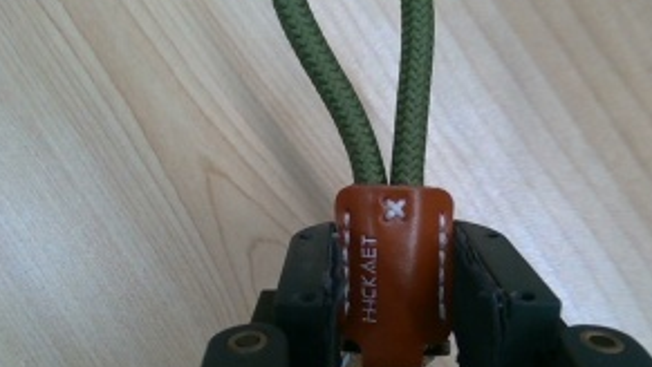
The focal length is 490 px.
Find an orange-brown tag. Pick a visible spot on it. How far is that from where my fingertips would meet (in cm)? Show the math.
Where the fingertips would meet: at (391, 263), depth ~ 11.2 cm
Orange-brown tag: at (395, 218), depth ~ 9.4 cm
Ahead = object depth - fingertip depth = 9.4 - 11.2 = -1.8 cm
Right of the fingertips ~ -0.1 cm
Down from the fingertips ~ -1.0 cm
Distance = sqrt(ahead**2 + right**2 + down**2) = sqrt((-1.8)**2 + (-0.1)**2 + (-1.0)**2) = 2.1 cm
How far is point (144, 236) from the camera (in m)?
0.162
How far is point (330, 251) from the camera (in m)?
0.092
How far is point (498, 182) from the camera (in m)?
0.164
